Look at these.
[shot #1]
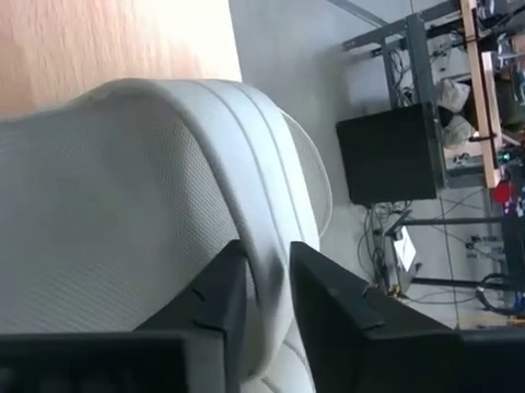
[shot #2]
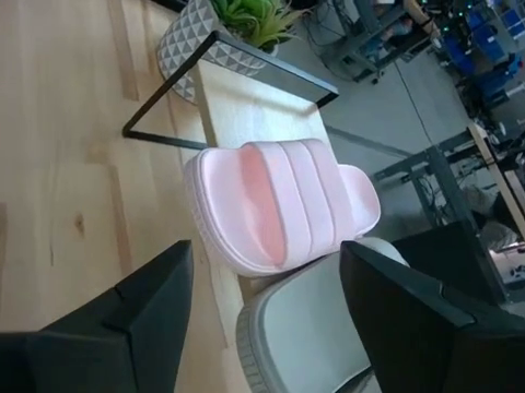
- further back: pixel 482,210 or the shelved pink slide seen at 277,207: pixel 482,210
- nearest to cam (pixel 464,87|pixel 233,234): pixel 233,234
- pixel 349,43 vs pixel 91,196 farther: pixel 349,43
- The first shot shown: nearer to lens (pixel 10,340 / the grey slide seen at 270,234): pixel 10,340
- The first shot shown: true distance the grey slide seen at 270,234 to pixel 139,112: 0.2 ft
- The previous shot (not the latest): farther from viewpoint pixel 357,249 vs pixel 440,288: pixel 440,288
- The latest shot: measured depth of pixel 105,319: 0.2 ft
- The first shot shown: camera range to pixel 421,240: 10.5 ft
